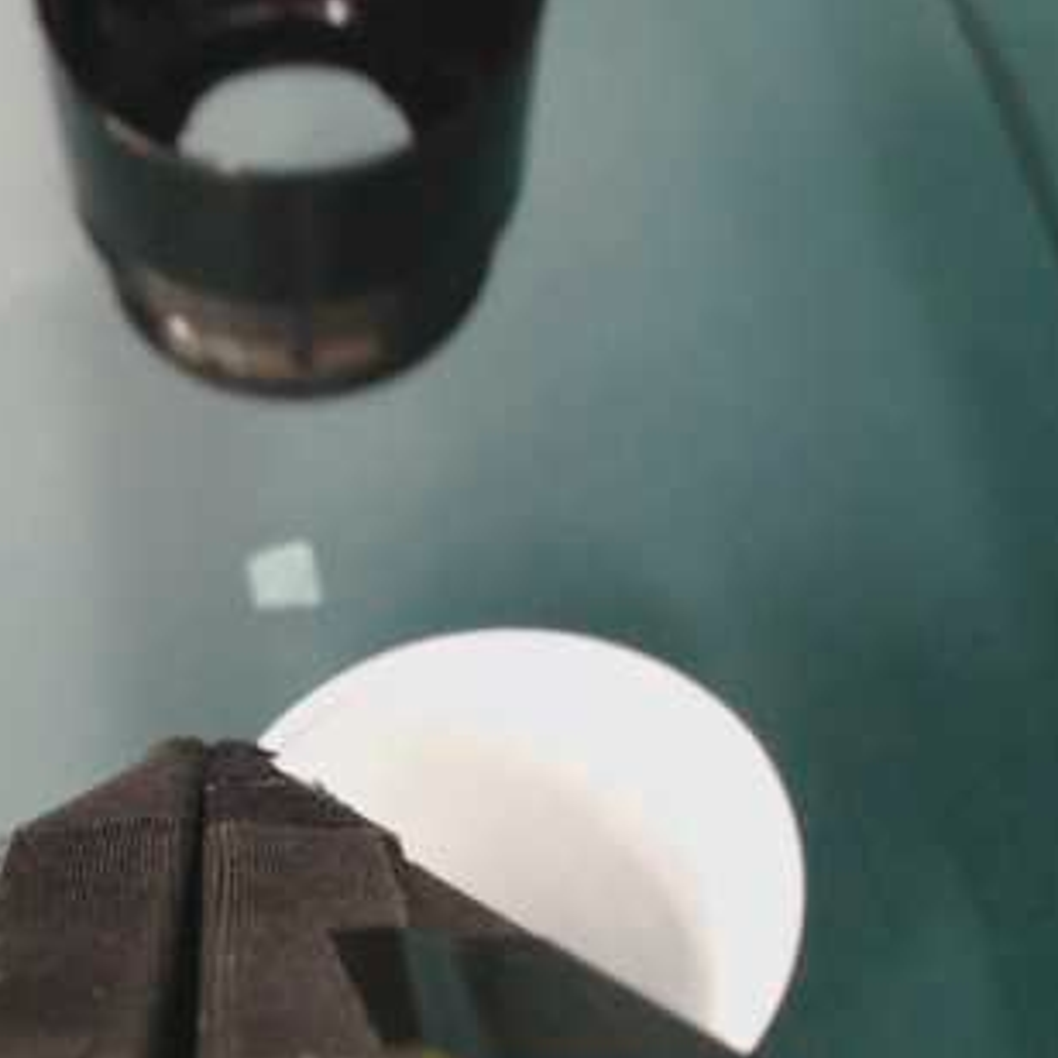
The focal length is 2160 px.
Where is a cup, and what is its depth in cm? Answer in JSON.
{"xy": [568, 815], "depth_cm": 31.6}
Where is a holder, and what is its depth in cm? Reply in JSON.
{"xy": [290, 125], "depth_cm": 44.0}
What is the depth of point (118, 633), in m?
0.393
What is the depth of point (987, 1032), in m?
0.334
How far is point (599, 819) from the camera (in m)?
0.313
